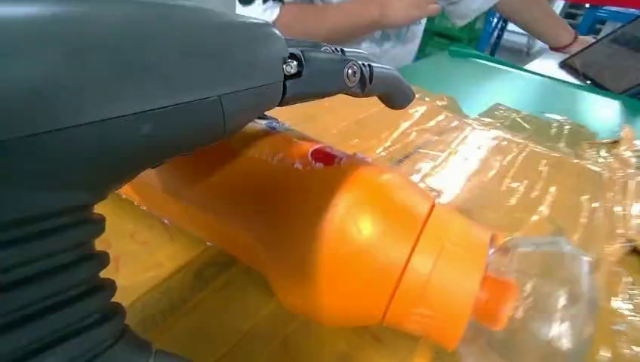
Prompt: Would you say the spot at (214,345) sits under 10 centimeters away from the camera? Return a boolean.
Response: False

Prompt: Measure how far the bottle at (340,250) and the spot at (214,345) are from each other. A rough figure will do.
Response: I get 8 centimeters.

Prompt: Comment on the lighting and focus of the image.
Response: Bright, with strong glare on the plastic and slight blur.

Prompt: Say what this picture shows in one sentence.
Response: A dark robotic hand is positioned over an orange bottle lying on its side on a surface covered with shiny, crinkled yellowish plastic.

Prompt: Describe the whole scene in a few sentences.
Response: A dark grey robotic hand with a ribbed section reaches in from the left over an orange bottle lying on its side, with a clear plastic object next to the bottle's cap end. Shiny, crinkled yellowish plastic covers the surface around them, with a green surface beyond it. In the background, part of a person is visible, along with a dark flat device at the upper right.

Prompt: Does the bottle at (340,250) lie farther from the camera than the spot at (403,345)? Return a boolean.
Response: False

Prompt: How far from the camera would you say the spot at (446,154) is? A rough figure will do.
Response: 28 centimeters or so.

